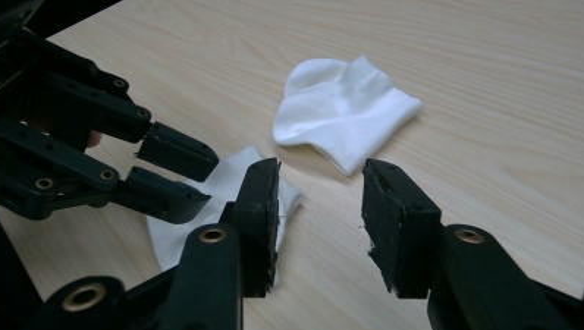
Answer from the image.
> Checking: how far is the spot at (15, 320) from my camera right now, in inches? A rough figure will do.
7 inches.
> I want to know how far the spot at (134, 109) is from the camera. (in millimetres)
170 millimetres.
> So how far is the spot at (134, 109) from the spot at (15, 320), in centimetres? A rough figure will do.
15 centimetres.
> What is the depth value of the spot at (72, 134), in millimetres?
164 millimetres.
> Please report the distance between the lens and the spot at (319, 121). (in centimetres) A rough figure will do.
23 centimetres.
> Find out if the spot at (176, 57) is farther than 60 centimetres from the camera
No.
